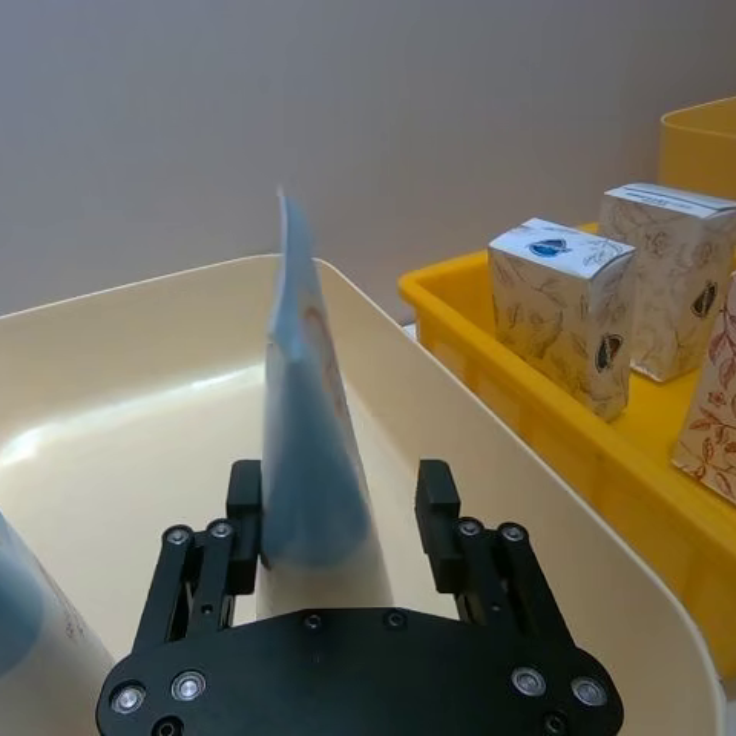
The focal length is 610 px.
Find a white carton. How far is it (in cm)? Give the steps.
Position in the image: (561, 279)
Edges: (496, 314), (630, 323)
Size in pixels = √((630 − 496)² + (323 − 314)²) = 134 px
True size ≈ 6.4 cm
Depth = focal length × true size ÷ size in pixels = 610 × 6.4 ÷ 134 = 29.1 cm
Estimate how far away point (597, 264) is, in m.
0.262
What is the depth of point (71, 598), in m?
0.276
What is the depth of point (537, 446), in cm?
26.7
